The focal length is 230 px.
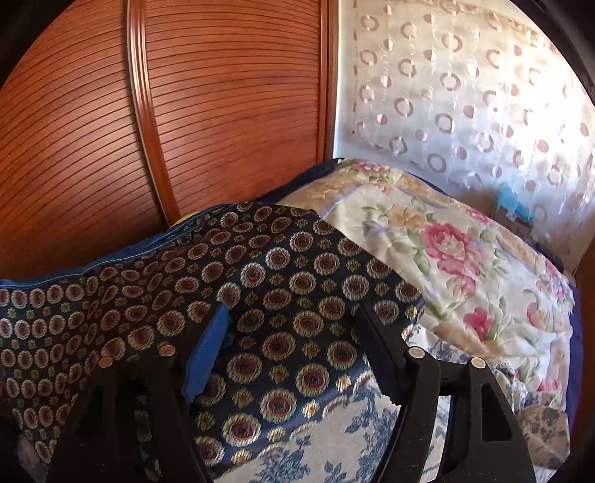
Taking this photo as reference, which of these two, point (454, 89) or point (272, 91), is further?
point (454, 89)

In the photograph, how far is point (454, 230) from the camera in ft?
2.27

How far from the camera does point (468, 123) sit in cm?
99.0

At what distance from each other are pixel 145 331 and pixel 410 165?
1.80m

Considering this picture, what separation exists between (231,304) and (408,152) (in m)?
1.75

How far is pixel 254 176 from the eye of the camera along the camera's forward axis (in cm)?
73.0

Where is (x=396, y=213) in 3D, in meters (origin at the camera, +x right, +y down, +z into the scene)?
(0.375, -0.118, 0.759)

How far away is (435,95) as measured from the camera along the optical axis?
1.04 m

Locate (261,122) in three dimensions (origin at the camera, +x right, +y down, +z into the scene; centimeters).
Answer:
(-9.9, -39.0, 64.0)

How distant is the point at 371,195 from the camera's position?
81.9cm

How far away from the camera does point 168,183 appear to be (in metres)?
0.51

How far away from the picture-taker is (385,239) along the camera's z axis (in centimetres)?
65.1

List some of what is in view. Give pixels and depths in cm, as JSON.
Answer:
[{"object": "rose-print quilt", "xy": [446, 253], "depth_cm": 61.7}]

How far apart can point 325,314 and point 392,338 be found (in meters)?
0.04

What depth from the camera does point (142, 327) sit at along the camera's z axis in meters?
0.11

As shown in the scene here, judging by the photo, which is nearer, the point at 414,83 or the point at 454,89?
the point at 454,89

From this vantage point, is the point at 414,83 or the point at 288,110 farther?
the point at 414,83

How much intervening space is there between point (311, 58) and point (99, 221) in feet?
2.83
